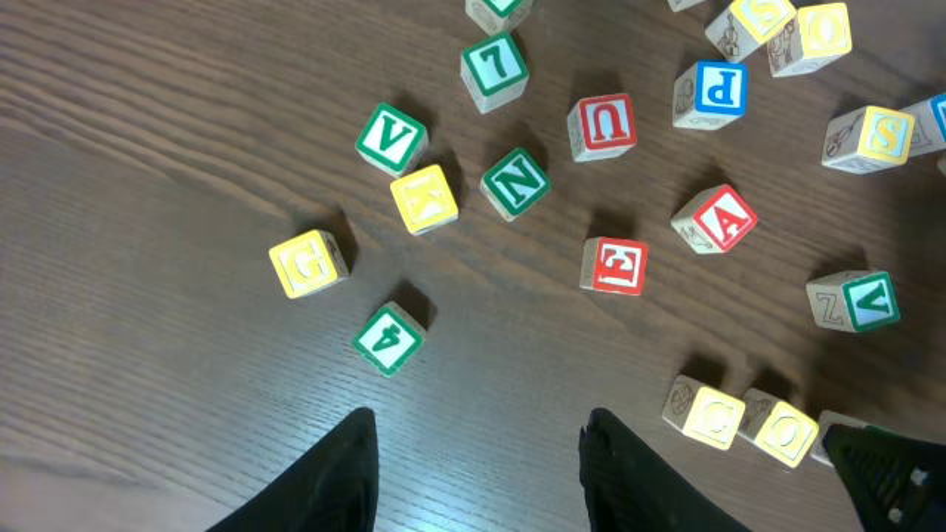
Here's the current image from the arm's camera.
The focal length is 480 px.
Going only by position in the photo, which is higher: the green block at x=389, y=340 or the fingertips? The green block at x=389, y=340 is higher in the photo.
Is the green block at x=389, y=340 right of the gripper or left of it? It's left for the green block at x=389, y=340.
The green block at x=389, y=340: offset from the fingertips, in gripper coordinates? Shift 4.8 cm left, 8.2 cm down and 15.0 cm forward.
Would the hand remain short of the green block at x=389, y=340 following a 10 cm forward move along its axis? Yes
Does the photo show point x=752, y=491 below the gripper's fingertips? Yes.
